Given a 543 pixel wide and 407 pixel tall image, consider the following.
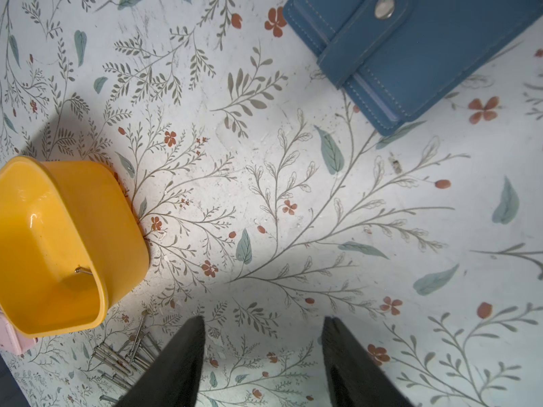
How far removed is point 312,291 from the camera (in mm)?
201

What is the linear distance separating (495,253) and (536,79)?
0.094 metres

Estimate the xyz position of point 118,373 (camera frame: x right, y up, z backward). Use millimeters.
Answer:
(-245, -253, -362)

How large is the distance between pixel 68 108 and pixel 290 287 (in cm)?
31.0

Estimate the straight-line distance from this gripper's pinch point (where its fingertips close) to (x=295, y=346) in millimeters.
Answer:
151

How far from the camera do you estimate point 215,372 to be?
0.275m

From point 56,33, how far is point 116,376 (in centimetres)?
45.1

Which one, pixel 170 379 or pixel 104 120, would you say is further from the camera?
pixel 104 120

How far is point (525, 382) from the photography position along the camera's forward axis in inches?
6.38

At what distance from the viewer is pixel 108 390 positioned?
1.270 ft

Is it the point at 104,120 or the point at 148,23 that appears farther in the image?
the point at 104,120

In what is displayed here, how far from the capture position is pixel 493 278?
15.3cm

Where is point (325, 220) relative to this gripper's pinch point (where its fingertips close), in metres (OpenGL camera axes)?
(0.044, 0.036, -0.085)

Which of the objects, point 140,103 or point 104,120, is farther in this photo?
point 104,120

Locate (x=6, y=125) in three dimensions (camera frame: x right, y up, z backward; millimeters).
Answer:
(-371, 102, -307)

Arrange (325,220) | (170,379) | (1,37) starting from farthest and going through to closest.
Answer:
(1,37) > (325,220) > (170,379)

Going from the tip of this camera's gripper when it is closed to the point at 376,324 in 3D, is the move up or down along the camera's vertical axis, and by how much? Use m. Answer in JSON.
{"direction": "down", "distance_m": 0.042}

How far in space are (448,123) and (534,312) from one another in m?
0.125

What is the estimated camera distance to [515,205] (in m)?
0.140

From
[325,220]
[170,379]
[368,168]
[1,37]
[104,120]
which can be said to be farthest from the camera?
[1,37]

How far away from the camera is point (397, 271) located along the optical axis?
0.565 feet

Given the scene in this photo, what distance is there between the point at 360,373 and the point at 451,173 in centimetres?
13.5

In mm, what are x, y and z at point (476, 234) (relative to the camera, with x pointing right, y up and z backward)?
(131, -19, -150)

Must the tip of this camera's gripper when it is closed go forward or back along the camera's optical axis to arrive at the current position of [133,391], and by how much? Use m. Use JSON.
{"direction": "back", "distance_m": 0.037}

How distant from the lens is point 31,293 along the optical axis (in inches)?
12.40

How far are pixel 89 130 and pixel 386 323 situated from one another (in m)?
0.347

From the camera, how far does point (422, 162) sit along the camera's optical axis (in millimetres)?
149
